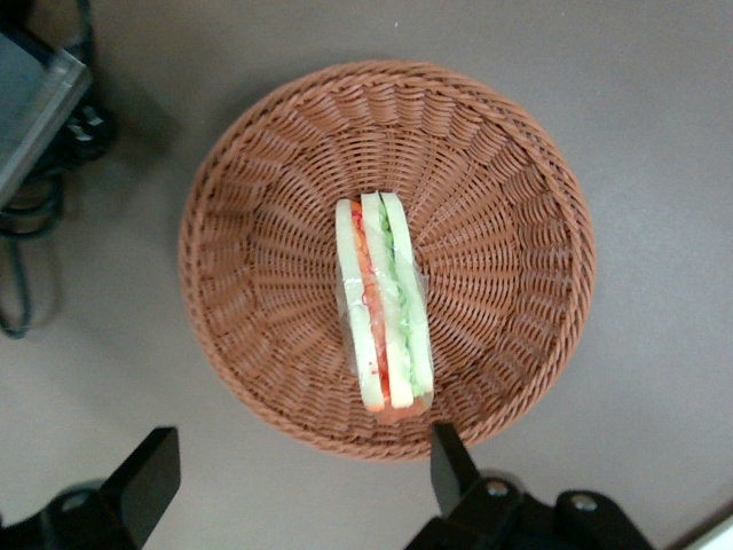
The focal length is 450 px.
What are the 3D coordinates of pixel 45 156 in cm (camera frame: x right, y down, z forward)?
(-24.4, -9.4, 33.2)

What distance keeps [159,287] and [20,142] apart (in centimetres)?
14.6

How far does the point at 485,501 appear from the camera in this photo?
0.098 meters

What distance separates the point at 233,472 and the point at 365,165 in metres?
0.323

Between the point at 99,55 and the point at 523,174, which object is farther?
the point at 99,55

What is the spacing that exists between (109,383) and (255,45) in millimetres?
330

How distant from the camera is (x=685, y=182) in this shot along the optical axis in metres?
0.336

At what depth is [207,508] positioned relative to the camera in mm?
450

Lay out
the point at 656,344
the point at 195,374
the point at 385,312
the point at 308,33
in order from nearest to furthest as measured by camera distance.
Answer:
1. the point at 385,312
2. the point at 308,33
3. the point at 656,344
4. the point at 195,374

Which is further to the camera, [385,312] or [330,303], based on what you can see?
[330,303]

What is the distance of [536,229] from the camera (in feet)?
1.050

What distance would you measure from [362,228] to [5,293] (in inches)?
13.47

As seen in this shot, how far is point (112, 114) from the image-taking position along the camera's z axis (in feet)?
1.150

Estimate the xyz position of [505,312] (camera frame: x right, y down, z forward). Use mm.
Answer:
(110, 25, 359)

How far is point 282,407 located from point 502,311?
0.640 ft

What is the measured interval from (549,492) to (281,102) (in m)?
0.410

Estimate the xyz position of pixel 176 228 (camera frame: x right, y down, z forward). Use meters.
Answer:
(-0.162, -0.044, 0.373)

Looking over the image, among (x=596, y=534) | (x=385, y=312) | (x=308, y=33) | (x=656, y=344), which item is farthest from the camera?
(x=656, y=344)

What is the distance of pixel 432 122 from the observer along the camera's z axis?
30.7 centimetres

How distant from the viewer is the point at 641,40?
0.313 metres

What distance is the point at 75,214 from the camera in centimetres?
37.6

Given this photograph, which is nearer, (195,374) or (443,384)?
(443,384)

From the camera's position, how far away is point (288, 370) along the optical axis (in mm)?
381
